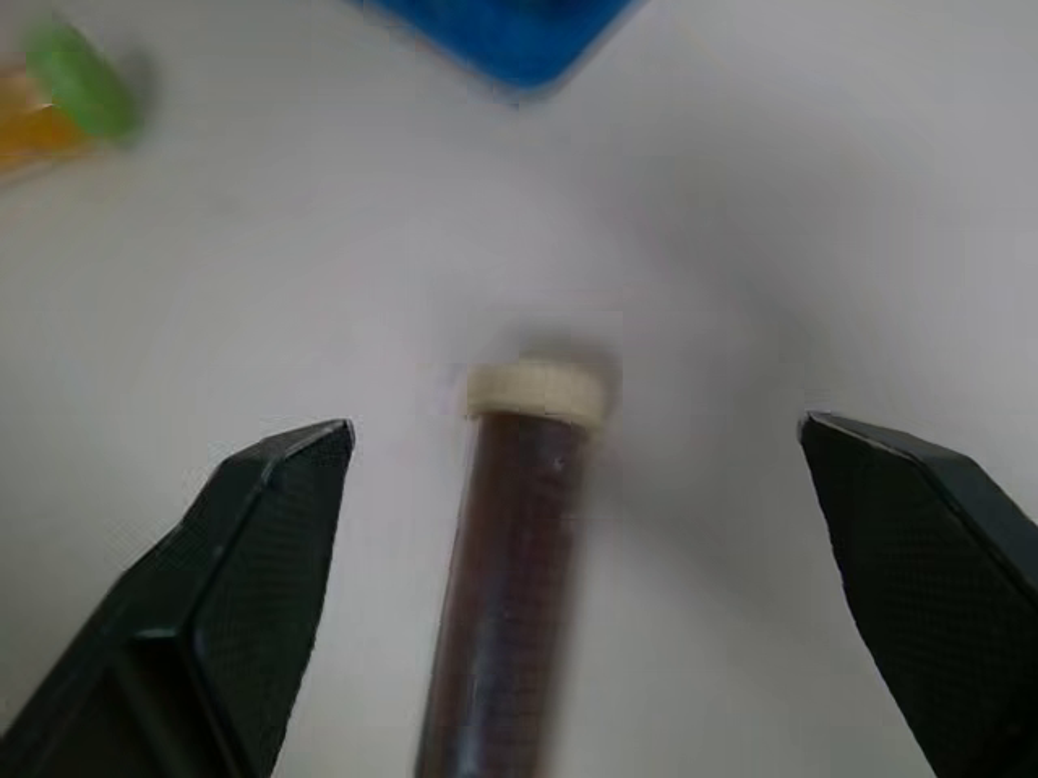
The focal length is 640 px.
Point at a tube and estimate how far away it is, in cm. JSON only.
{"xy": [519, 550], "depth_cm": 15.2}
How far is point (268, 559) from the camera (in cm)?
7.0
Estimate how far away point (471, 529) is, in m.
0.156
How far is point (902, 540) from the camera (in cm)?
7.4
